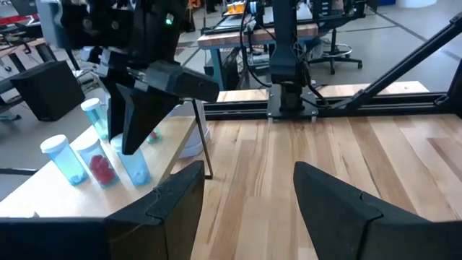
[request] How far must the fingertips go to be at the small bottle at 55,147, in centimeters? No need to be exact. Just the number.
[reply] 26
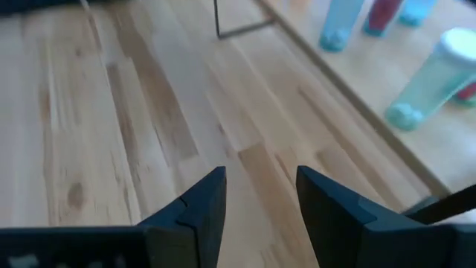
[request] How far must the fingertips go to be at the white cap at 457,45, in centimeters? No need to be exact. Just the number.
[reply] 12
